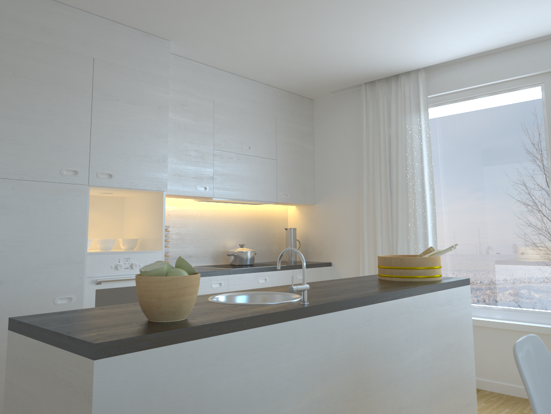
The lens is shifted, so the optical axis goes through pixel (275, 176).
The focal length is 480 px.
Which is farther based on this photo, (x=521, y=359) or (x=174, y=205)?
(x=174, y=205)

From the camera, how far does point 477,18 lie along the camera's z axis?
3.30 metres

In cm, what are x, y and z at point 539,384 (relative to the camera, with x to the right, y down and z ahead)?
(79, 62, 143)

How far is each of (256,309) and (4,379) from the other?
5.89ft

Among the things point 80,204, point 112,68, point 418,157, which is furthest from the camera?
point 418,157

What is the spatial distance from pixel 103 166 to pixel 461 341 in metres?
2.47

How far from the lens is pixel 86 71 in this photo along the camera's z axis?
10.3 ft

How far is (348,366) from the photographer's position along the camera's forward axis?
6.33 ft

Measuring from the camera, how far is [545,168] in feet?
12.1

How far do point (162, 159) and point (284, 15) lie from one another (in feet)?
4.39

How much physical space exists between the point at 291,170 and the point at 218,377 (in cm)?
350

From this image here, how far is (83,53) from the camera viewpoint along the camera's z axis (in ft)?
10.2

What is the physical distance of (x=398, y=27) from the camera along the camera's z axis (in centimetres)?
344

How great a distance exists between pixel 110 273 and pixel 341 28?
2.34 meters

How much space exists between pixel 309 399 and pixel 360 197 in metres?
3.12

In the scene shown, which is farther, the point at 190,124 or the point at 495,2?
the point at 190,124

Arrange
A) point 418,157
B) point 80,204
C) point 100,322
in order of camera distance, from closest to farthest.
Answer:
point 100,322 < point 80,204 < point 418,157

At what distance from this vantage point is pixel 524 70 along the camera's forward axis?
377 centimetres

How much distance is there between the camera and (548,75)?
371cm

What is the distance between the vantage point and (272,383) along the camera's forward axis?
1.60 m

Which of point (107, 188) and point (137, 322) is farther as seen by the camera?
point (107, 188)

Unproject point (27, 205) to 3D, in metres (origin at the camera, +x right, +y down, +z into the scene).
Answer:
(-1.45, 0.17, 2.79)

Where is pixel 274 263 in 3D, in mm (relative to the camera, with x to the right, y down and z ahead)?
(-14, 868, 4789)
